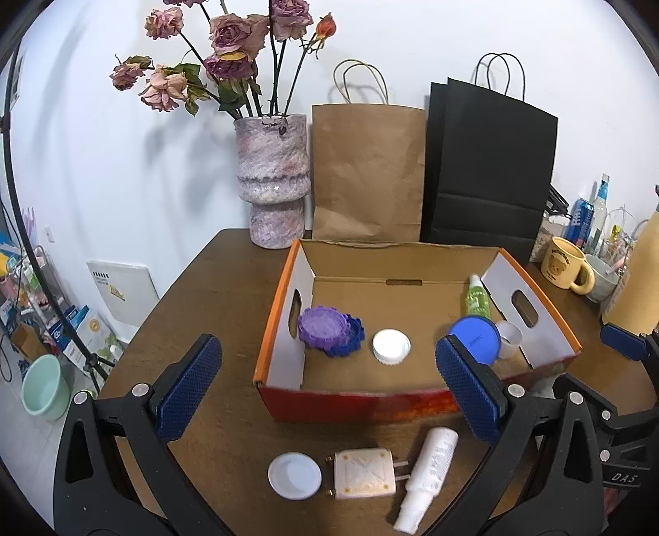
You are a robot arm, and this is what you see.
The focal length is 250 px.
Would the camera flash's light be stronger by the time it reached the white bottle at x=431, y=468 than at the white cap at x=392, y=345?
Yes.

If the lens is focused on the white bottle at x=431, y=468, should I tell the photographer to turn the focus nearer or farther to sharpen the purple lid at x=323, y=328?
Farther.

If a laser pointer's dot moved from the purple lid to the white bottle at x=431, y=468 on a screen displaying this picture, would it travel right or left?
Right.

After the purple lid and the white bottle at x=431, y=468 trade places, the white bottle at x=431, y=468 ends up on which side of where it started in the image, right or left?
Left.

